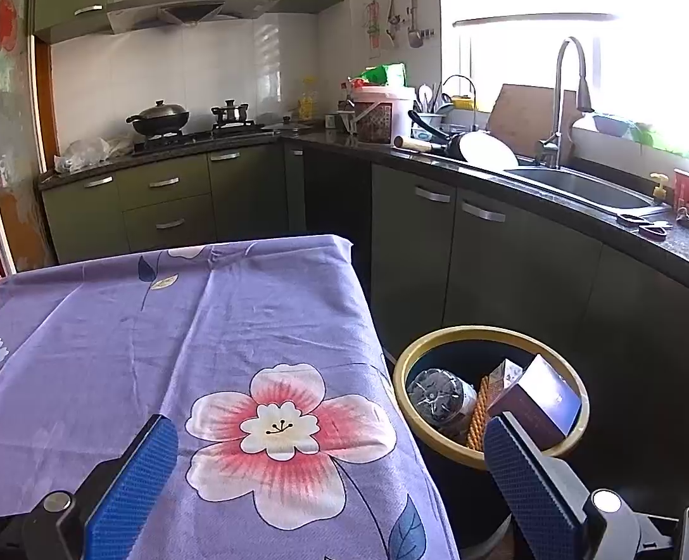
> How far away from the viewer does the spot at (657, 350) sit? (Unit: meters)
Depth: 0.493 m.
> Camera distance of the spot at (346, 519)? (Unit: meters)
Estimated at 0.218 m.
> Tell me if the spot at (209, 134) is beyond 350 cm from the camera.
No.
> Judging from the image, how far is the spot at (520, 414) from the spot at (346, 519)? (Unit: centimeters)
About 21.1 cm, straight-line.
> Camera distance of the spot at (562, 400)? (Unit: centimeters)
Around 34.9 cm.
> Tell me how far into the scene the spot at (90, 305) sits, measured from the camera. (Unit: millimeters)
Roughly 477 mm from the viewpoint.
